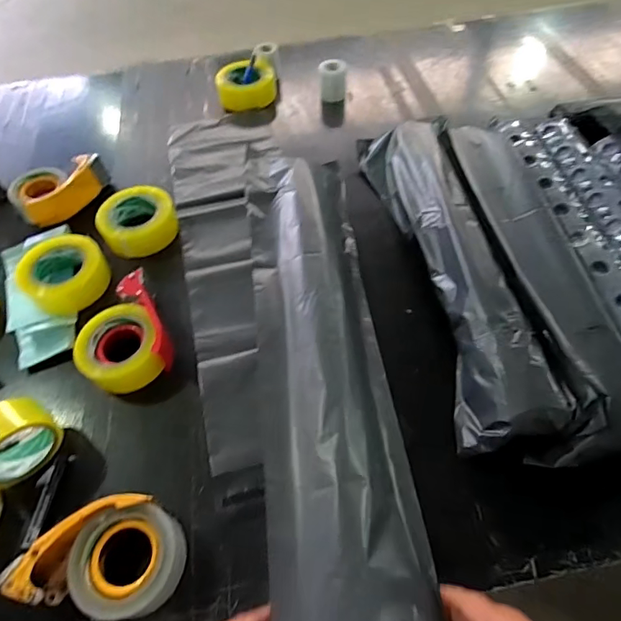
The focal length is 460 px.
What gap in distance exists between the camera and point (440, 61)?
113.2cm

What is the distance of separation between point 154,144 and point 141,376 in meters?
0.58

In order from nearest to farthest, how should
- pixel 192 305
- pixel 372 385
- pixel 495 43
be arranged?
1. pixel 372 385
2. pixel 192 305
3. pixel 495 43

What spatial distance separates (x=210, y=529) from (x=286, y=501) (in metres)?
0.12

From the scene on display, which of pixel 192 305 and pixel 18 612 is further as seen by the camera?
pixel 192 305

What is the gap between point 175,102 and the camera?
107.1cm

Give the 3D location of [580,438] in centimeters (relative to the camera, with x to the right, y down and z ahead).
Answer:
(30.7, 14.6, 52.6)

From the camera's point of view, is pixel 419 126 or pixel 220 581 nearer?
pixel 220 581

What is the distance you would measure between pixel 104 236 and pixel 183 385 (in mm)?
328

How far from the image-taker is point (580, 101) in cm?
99.4

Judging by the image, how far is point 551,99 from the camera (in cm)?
102.7

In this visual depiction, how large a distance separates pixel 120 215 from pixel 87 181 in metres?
0.12

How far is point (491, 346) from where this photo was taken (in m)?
0.58

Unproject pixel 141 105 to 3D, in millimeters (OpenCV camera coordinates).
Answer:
(-394, -478, 1076)

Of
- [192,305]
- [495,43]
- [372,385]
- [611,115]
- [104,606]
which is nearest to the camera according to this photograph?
[104,606]

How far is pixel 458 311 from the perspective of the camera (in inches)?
25.14

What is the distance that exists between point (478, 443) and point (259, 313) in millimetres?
324

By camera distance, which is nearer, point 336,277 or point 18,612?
point 18,612

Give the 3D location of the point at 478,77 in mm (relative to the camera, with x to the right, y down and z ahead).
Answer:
(405, -562, 1114)

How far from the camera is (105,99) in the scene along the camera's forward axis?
1.09 metres

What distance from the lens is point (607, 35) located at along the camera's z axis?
3.937 feet

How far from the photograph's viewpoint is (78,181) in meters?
0.85

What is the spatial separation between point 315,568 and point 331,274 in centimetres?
38.5
